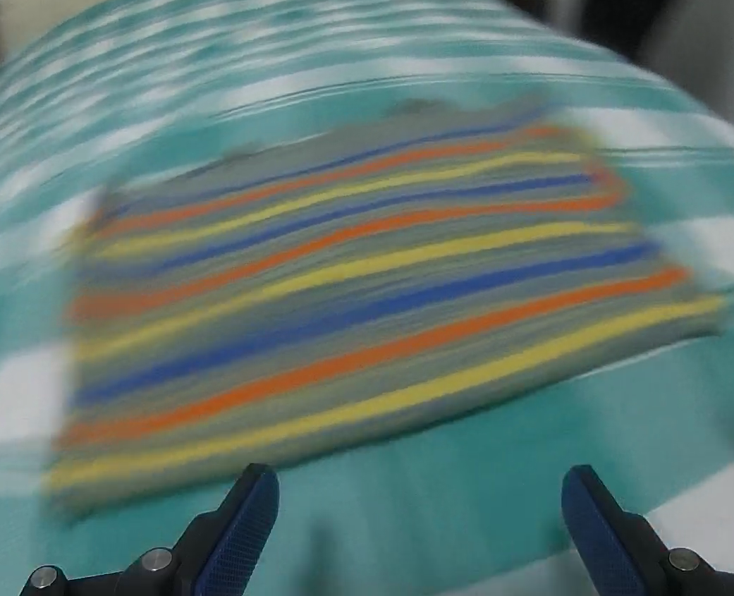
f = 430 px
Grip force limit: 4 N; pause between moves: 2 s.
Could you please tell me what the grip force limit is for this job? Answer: The grip force limit is 4 N.
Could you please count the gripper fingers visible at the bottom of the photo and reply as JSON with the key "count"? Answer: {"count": 2}
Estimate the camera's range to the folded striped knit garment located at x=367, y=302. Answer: 223 mm.
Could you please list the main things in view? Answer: Striped cloth, patterned bedding, two gripper fingers
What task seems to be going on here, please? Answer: Folding or handling fabric
